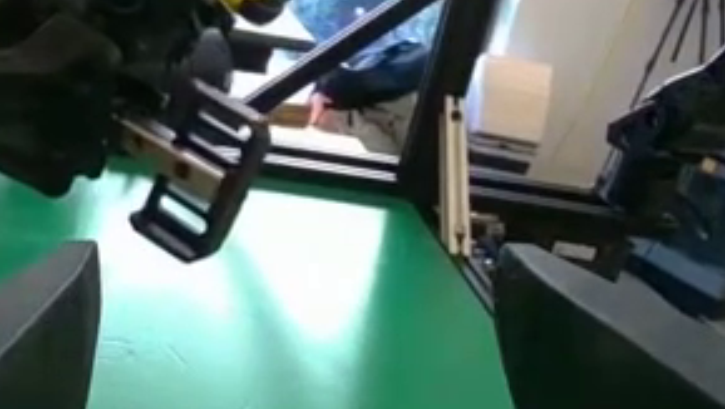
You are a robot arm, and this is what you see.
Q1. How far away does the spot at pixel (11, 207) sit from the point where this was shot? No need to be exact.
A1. roughly 588 millimeters

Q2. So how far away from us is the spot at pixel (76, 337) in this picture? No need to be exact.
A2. roughly 89 millimeters

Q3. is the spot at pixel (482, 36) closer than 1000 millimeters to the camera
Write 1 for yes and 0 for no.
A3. 1

